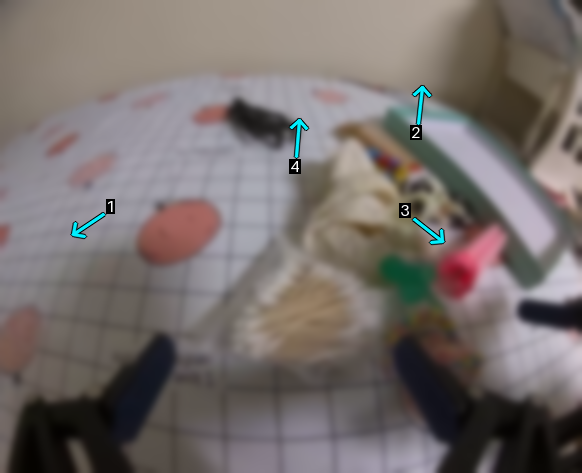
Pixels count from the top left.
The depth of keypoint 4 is 31.9 cm.
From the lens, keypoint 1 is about 17.7 cm away.
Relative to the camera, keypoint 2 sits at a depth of 50.5 cm.
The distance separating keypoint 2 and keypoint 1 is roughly 71.9 cm.
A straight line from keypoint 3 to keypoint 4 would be 23.0 cm long.
